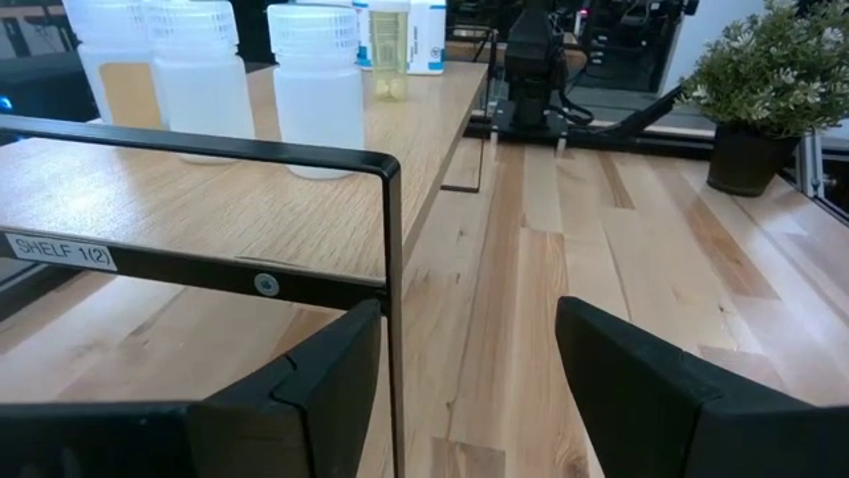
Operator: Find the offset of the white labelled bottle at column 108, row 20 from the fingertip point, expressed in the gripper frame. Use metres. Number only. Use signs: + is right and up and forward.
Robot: -0.146, 0.083, 0.104
